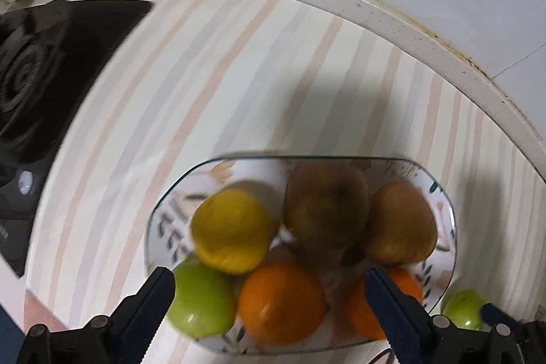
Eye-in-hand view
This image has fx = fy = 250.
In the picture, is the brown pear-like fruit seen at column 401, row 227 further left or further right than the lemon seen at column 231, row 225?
Right.

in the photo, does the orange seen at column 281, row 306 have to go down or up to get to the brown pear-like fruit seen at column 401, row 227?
Up.

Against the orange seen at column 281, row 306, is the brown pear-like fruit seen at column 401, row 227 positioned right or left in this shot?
Right.

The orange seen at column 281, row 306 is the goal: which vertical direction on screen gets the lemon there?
Down.

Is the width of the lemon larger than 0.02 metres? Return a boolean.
True

